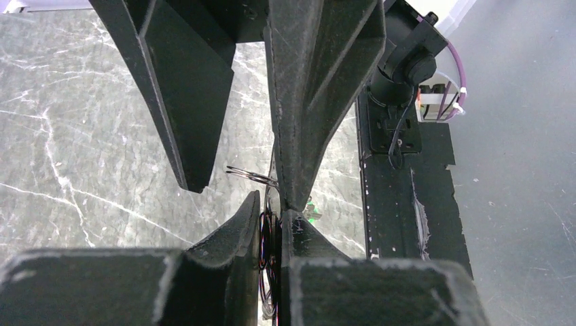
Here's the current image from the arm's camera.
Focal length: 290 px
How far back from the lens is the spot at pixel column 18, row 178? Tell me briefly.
Looks like 0.436 m.

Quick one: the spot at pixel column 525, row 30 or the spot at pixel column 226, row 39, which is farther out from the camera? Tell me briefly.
The spot at pixel column 525, row 30 is further.

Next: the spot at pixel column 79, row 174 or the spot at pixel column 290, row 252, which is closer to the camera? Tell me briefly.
That's the spot at pixel column 290, row 252.

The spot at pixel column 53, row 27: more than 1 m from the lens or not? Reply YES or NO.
NO

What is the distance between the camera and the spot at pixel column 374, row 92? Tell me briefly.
I'd estimate 0.422 m.

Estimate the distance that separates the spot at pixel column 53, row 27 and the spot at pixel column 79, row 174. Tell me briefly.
Roughly 0.351 m.

